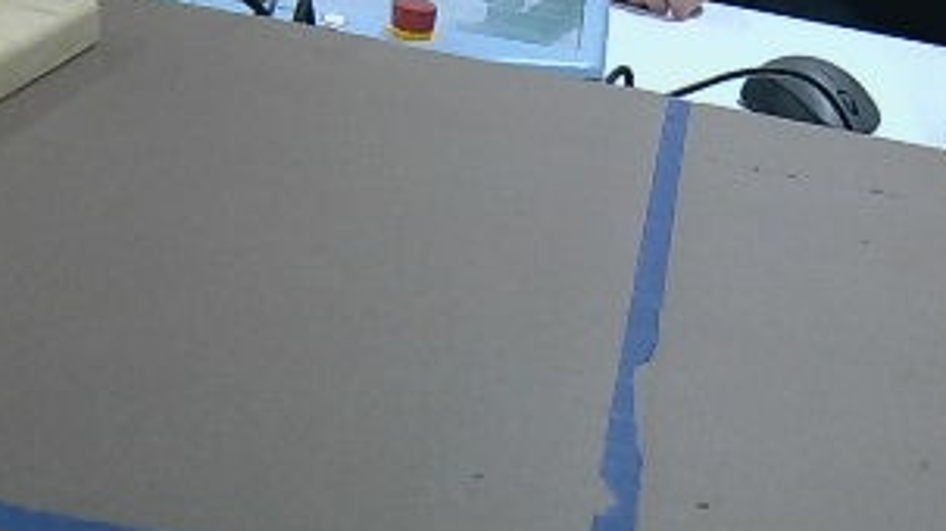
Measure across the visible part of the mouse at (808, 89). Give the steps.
Physical size ~ 8.9 cm
Endpoints: (747, 77), (872, 102)
Apparent size = sqrt((872 - 747)**2 + (102 - 77)**2) = 127 px
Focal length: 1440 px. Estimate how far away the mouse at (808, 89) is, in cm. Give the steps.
Distance = focal length * physical size / apparent size = 1440 * 8.9 / 127 = 100.9 cm
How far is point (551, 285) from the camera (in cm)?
45.0
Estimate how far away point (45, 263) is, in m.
0.403
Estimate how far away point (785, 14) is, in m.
1.398
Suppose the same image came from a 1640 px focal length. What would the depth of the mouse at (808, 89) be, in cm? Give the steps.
Distance = focal length * physical size / apparent size = 1640 * 8.9 / 127 = 114.9 cm
